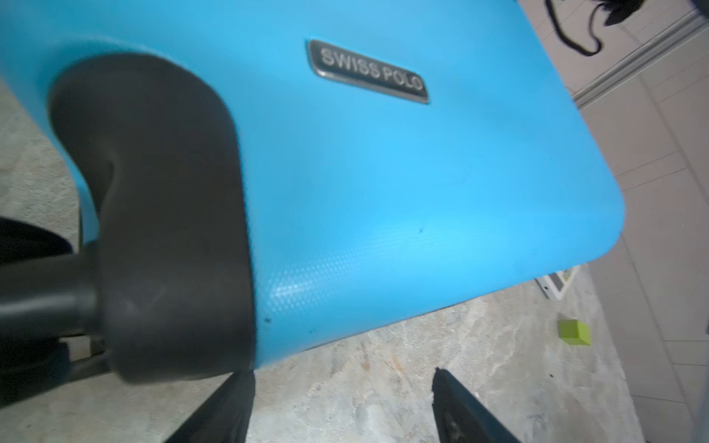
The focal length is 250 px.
I need to know: is the spot at (394, 61) nearer the camera than the spot at (333, 283) is?
A: Yes B: No
=> B
Tell which is farther away: the spot at (598, 61) or the spot at (433, 222).
A: the spot at (598, 61) B: the spot at (433, 222)
=> A
For this image, determine the depth of the spot at (448, 367).
A: 32.7 cm B: 3.3 cm C: 15.2 cm D: 7.1 cm
=> A
